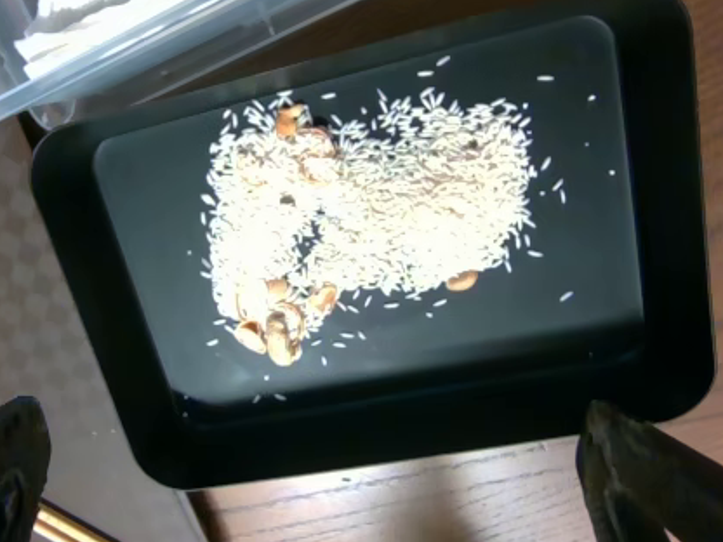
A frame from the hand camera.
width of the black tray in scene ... 19.0 cm
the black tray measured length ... 27.4 cm
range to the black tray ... 29.3 cm
